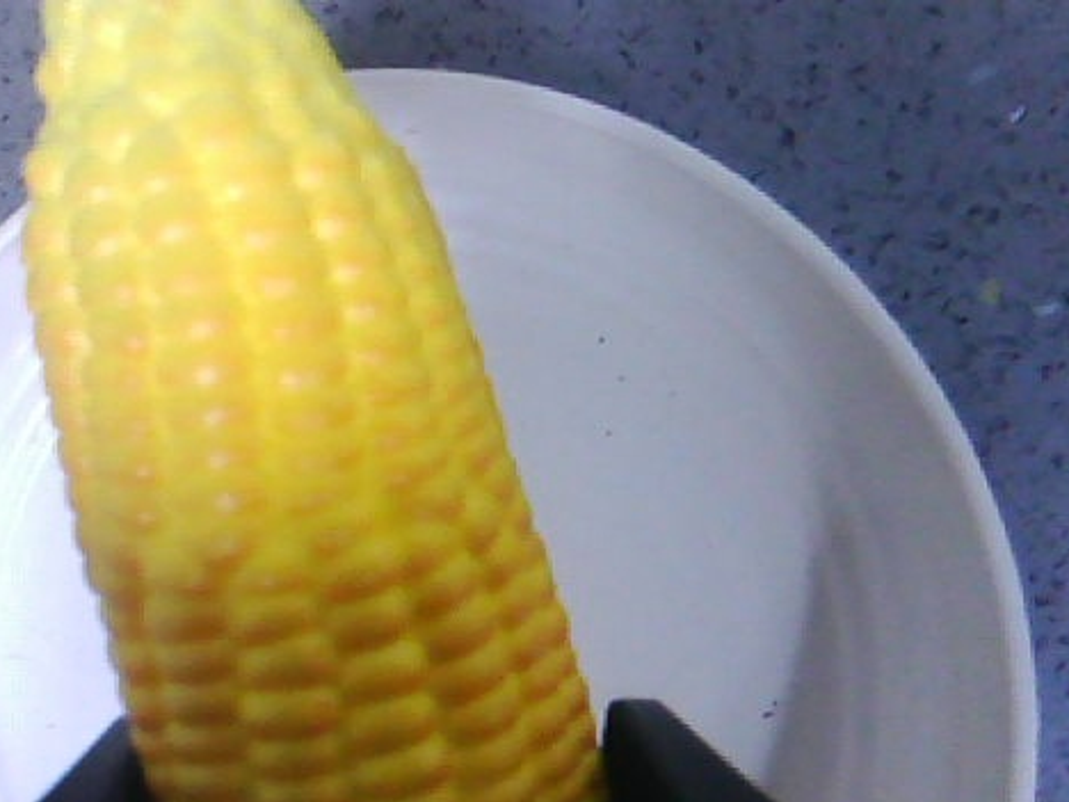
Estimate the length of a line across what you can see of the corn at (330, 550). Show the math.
Physical span: about 3.9 cm
Endpoints: (102, 607), (526, 503)
Span in pixels = sqrt((526 - 102)^2 + (607 - 503)^2) = 437 px
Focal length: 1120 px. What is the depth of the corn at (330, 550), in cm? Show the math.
Depth = focal length * physical span / span in pixels = 1120 * 3.9 / 437 = 10.0 cm
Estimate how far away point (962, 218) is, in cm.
16.7
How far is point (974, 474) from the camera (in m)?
0.146
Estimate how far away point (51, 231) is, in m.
0.098
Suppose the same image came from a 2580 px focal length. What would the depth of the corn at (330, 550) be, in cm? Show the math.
Depth = focal length * physical span / span in pixels = 2580 * 3.9 / 437 = 23.0 cm
